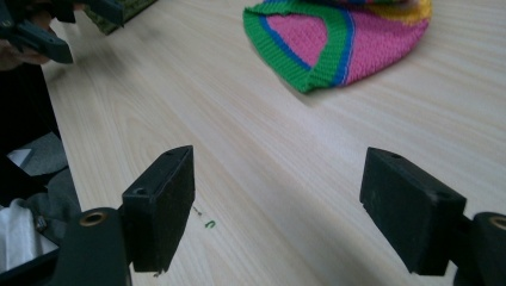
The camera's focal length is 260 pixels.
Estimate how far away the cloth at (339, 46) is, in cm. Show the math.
Actual span ≈ 12.6 cm
Opposite edges: (254, 46), (414, 46)
Span in the image = 414 − 254 = 160 px
Depth = focal length × actual span ÷ span in the image = 260 × 12.6 ÷ 160 = 20.5 cm
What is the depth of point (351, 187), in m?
0.145
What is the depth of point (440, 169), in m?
0.134
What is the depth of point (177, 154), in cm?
9.0
